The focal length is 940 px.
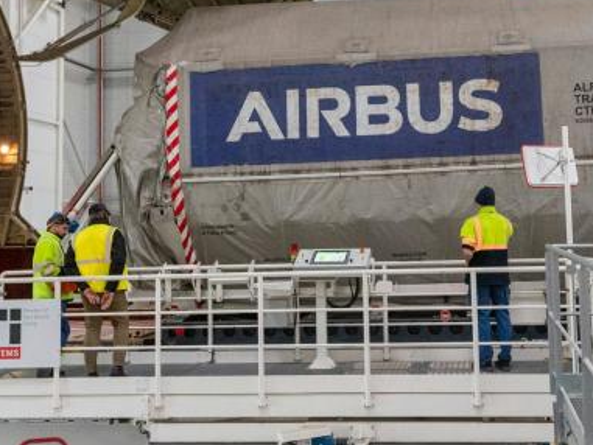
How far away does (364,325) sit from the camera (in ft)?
25.5

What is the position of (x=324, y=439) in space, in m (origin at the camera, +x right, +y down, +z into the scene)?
(0.24, 1.80, 8.06)

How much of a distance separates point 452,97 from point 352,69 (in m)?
1.19

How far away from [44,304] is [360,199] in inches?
149

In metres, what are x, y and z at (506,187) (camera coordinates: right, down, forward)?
(2.37, -0.40, 10.51)

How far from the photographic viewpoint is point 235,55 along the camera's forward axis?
36.7 feet

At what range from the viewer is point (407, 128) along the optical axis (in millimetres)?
10637

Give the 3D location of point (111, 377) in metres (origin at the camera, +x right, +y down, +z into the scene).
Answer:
(-1.64, 1.37, 8.69)

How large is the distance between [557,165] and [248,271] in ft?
10.6

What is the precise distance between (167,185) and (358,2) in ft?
10.8

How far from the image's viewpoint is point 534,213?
10663mm

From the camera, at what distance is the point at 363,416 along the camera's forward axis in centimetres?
818

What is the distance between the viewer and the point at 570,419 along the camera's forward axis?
6.11 meters

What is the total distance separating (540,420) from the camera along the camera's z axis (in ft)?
26.2

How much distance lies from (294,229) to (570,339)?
4.74m

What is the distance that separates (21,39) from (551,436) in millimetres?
22649

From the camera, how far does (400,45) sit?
10772 mm

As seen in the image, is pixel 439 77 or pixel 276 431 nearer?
pixel 276 431

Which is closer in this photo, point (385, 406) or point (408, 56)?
point (385, 406)

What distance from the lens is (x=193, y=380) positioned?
334 inches
